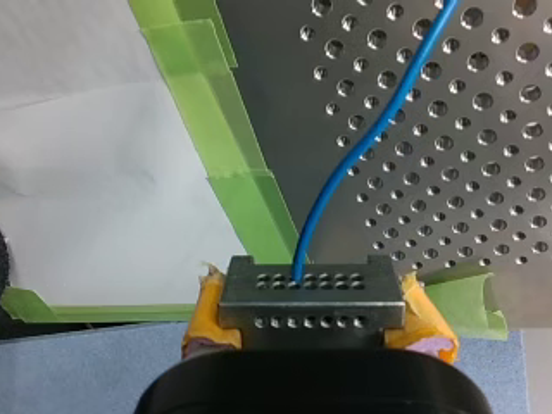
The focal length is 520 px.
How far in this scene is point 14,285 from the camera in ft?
1.620

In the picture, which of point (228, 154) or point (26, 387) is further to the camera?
point (26, 387)

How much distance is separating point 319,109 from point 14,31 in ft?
0.562

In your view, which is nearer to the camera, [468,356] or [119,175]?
[119,175]

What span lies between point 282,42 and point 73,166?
0.182m

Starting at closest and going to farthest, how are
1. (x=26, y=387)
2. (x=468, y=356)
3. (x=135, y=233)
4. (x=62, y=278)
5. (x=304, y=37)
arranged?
(x=304, y=37), (x=135, y=233), (x=468, y=356), (x=62, y=278), (x=26, y=387)

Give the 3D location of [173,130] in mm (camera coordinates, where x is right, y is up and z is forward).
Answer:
(-59, 44, 304)

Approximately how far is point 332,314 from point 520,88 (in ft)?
0.563

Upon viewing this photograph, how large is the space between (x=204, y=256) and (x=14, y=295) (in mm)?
231

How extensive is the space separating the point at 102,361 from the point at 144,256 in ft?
0.518

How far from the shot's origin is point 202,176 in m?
0.323

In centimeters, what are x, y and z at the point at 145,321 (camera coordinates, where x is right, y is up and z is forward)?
(-11.7, -10.4, 47.3)

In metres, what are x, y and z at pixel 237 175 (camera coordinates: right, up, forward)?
(-0.023, 0.019, 0.313)

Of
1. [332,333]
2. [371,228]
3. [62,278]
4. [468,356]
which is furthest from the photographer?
[62,278]

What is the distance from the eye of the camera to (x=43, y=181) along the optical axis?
37.5 cm

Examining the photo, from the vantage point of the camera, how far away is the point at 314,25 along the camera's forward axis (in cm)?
23.6

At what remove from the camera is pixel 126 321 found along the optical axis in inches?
18.97

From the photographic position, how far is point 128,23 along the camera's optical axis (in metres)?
0.264

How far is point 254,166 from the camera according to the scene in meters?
0.305

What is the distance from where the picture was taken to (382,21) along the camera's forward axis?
227 millimetres

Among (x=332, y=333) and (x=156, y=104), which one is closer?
(x=332, y=333)

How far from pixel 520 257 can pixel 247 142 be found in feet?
0.575

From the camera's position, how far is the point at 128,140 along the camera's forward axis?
321 millimetres
